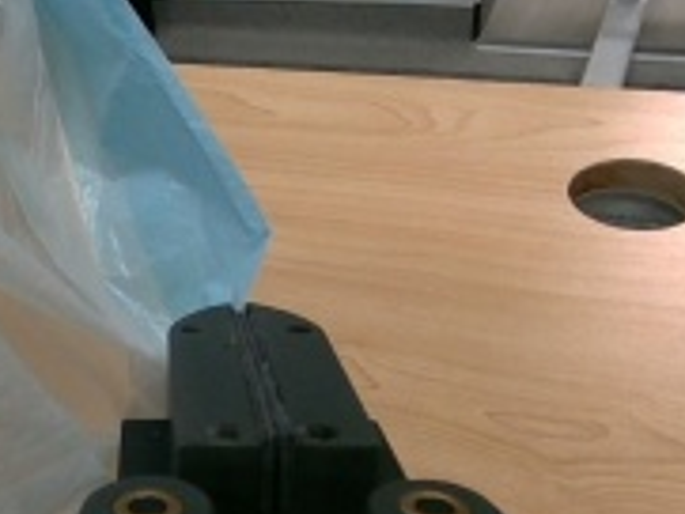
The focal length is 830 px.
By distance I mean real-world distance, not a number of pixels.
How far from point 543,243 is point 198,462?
11.53 inches

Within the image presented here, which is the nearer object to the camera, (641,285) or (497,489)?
(497,489)

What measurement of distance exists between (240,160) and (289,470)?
343mm

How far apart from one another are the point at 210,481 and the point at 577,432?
0.224 m

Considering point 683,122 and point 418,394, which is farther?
point 683,122

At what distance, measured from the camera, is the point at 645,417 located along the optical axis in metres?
0.285

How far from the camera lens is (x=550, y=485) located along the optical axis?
265 millimetres

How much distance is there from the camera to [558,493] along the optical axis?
0.263 meters

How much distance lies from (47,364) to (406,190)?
265 mm

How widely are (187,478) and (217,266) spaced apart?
7.0 cm

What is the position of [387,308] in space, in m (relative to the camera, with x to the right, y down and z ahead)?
(0.016, 0.020, 0.327)

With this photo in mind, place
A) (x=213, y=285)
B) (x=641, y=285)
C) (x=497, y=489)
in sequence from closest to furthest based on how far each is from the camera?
(x=213, y=285) < (x=497, y=489) < (x=641, y=285)

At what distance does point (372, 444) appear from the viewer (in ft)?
0.258

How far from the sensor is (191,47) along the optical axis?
1888mm

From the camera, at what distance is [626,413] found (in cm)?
28.6

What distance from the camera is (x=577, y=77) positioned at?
65.11 inches

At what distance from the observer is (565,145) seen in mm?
405

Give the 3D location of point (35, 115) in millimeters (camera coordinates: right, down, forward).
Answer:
(-55, -26, 143)

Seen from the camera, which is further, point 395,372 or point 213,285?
point 395,372

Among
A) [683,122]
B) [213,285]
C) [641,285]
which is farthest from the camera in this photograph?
[683,122]

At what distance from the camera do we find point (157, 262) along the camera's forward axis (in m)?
0.143

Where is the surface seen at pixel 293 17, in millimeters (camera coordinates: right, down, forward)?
(-116, -526, 1872)

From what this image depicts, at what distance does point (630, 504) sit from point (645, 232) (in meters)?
0.130
